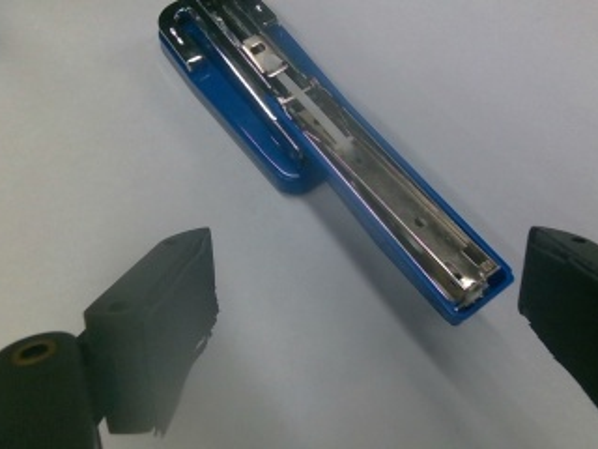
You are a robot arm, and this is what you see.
(1) Estimate how far from the lens the point at (507, 21) is.
Solution: Looks like 8.1 inches.
(2) what is distance of the point at (490, 169) to the camera
Solution: About 6.7 inches.
(3) If I'm looking through this camera, how far away is the point at (230, 231)?
Solution: Looks like 6.9 inches.
(4) between the point at (58, 186) and the point at (124, 51) which is further from camera
Solution: The point at (124, 51) is the more distant one.
